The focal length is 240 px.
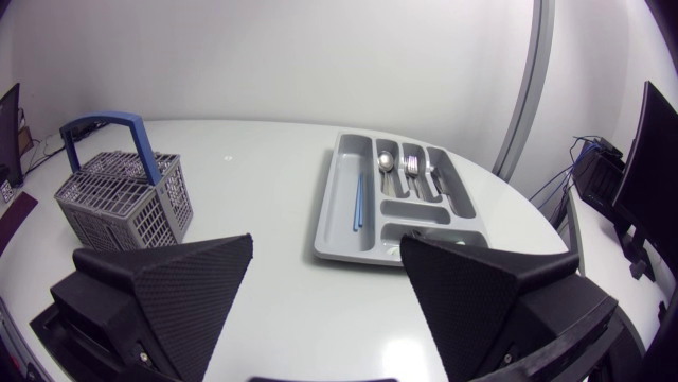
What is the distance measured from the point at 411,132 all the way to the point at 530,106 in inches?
16.81

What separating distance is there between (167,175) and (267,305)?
216 mm

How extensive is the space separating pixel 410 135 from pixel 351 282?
63.9cm

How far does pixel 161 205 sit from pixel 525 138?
2.779 ft

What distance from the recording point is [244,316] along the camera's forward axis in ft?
0.792

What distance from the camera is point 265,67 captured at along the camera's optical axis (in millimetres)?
686

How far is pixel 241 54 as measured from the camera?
66.0 centimetres

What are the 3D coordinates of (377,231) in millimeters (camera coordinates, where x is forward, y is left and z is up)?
(336, -69, -76)

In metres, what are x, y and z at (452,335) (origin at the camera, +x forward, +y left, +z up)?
(0.064, -0.044, -0.056)

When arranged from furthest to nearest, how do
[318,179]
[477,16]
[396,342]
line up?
[477,16] > [318,179] > [396,342]

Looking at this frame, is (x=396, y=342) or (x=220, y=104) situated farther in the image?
(x=220, y=104)

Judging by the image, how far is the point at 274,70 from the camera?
0.693 metres

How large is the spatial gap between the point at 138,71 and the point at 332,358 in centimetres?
106.6

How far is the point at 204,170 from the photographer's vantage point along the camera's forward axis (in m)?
0.497

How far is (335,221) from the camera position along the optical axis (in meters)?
0.401

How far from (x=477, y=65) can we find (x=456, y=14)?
193mm

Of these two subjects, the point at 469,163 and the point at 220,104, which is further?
the point at 220,104

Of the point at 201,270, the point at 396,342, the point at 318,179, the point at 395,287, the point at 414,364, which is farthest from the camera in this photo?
the point at 318,179

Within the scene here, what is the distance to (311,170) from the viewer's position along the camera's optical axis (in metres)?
0.535

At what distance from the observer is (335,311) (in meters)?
0.263

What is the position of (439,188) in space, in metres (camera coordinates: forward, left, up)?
(0.498, -0.244, -0.021)

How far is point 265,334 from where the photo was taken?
22.6cm
